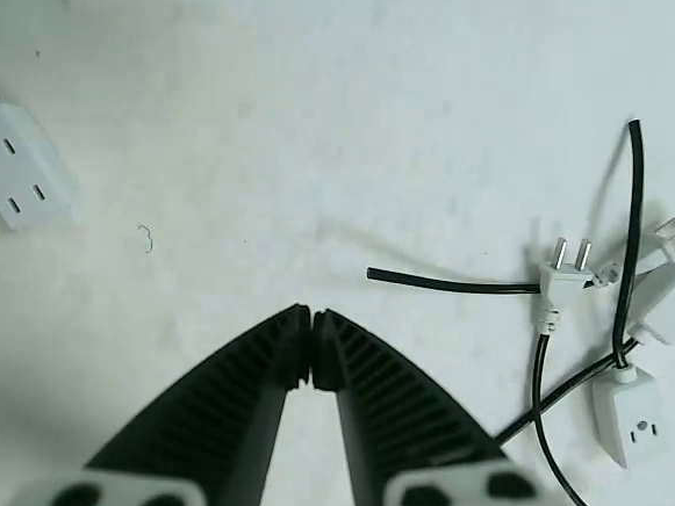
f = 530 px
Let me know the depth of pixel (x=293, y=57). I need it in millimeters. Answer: ~248 mm
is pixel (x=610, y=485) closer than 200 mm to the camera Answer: no
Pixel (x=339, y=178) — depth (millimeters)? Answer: ~259 mm
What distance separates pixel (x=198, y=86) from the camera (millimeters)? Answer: ~246 mm
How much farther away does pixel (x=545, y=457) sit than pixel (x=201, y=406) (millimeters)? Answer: ~196 mm
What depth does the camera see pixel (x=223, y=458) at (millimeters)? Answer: ~83 mm
